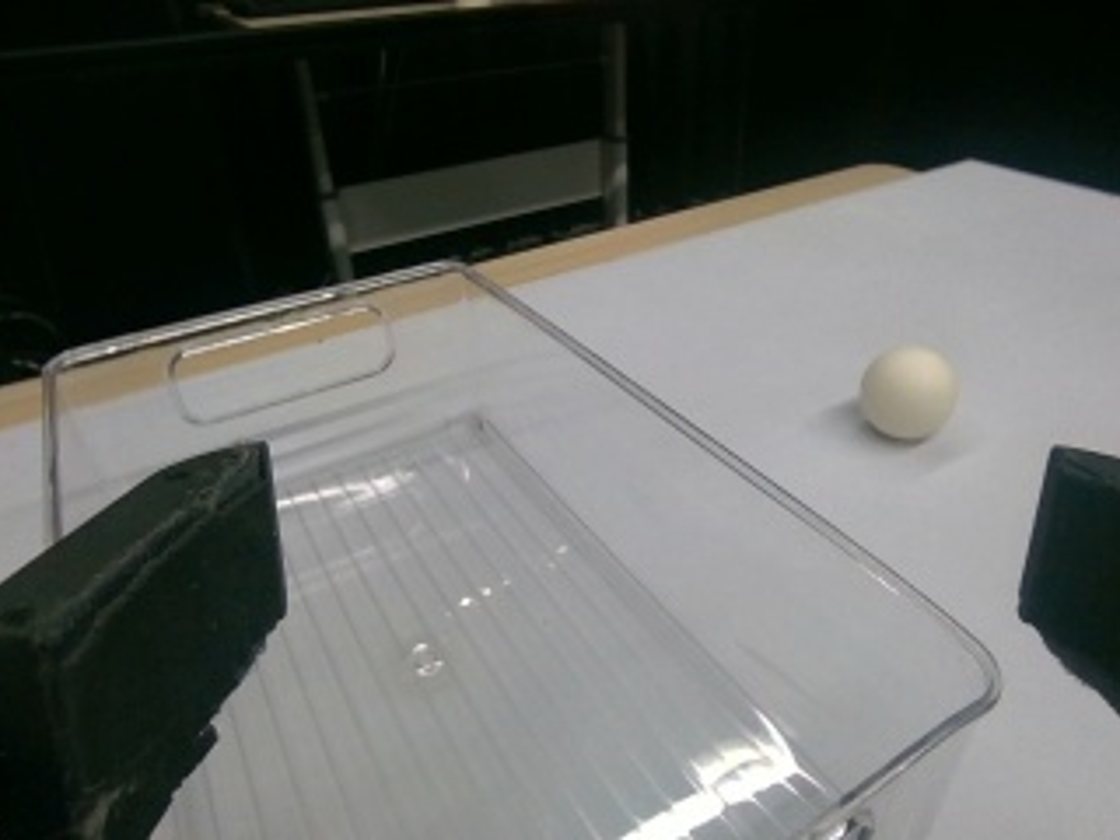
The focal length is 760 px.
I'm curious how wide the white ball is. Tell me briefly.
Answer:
38 mm or so.
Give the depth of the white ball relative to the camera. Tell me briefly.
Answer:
Depth: 317 mm.
